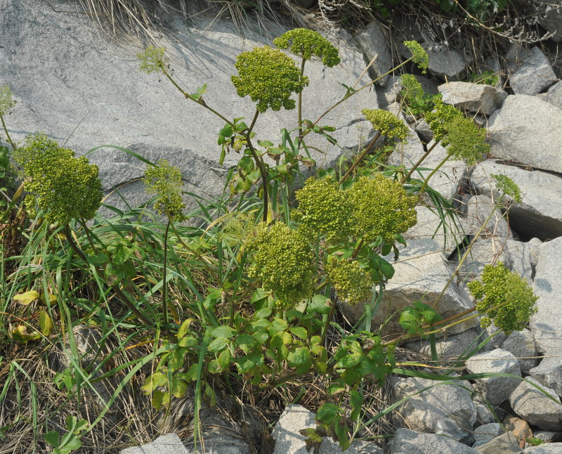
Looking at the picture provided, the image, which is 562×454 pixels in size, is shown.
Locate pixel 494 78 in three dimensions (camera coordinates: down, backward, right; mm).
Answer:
(-1569, -5832, 2259)

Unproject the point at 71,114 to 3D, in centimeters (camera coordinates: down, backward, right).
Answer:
(-83, -405, -154)

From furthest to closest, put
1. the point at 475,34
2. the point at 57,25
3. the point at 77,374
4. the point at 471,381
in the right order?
the point at 475,34 > the point at 57,25 > the point at 471,381 > the point at 77,374

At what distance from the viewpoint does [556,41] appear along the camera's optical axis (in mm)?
6281

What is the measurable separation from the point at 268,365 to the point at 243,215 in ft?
2.76

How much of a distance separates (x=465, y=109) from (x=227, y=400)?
12.8 feet

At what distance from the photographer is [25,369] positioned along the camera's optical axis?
2871mm

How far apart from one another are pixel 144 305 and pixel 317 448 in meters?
1.23

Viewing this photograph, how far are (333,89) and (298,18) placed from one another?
0.98 metres

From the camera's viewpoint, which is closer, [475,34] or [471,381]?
[471,381]

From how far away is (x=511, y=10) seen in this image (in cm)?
611

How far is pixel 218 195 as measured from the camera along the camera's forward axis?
396cm

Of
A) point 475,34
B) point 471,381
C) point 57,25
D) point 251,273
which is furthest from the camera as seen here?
point 475,34

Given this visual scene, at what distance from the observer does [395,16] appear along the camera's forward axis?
19.6 ft

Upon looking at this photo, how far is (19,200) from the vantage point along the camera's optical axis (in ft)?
11.0

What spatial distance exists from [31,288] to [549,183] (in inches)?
168

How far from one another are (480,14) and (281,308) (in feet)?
15.9

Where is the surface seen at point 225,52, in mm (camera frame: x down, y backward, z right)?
(-1625, -5141, -513)

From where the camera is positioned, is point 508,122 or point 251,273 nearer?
point 251,273

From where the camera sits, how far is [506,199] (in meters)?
4.60

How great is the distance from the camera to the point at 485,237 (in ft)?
14.1

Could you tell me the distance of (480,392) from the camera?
3.50 metres
